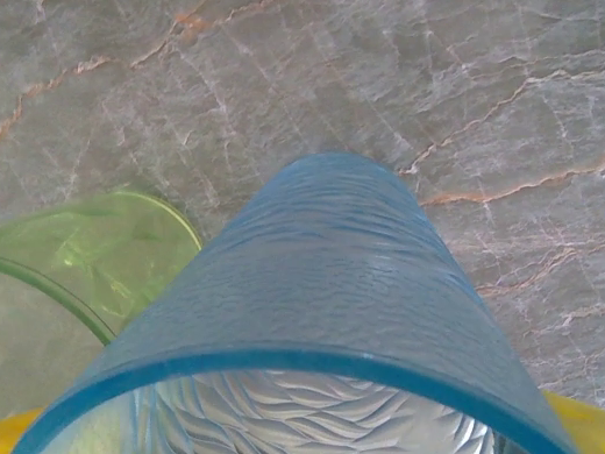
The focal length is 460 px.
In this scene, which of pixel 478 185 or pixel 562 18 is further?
pixel 478 185

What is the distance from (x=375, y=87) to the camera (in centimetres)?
16.7

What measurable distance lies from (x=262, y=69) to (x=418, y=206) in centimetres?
7.7

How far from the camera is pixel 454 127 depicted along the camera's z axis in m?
0.169

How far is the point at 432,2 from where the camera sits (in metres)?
0.156

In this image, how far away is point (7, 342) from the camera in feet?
0.760

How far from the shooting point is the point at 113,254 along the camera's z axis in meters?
0.204

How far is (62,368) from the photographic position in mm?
233

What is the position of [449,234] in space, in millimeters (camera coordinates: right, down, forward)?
(59, 3, 183)

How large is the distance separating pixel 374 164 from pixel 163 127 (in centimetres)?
8.4

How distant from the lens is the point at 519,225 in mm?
179

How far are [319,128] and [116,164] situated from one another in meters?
0.085

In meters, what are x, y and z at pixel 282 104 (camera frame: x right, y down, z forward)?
(-0.008, -0.046, 0.173)

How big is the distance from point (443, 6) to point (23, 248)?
20.1 centimetres

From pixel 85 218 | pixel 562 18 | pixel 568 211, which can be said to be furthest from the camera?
pixel 85 218

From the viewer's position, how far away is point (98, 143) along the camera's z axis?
18.7cm

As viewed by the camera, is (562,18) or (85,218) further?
(85,218)

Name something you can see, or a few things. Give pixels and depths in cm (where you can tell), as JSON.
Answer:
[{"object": "green cup", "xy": [62, 259], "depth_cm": 20.8}, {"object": "blue cup", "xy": [329, 270]}, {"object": "grey table", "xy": [457, 84], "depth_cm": 16.4}]
